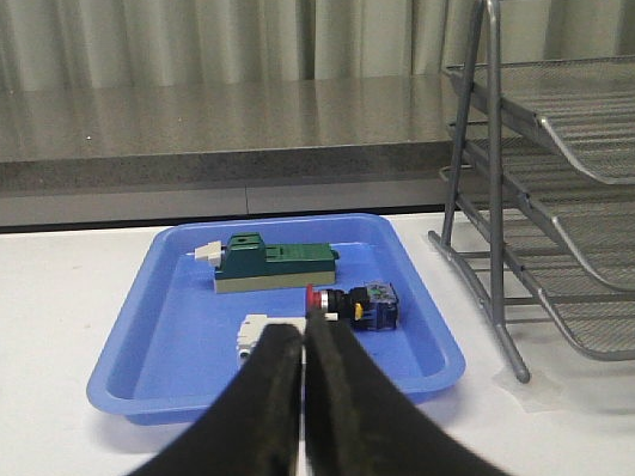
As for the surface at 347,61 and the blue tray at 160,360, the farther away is the surface at 347,61.
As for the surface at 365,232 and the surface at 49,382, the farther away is the surface at 365,232.
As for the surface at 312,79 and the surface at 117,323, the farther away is the surface at 312,79.
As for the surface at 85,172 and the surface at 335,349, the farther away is the surface at 85,172.
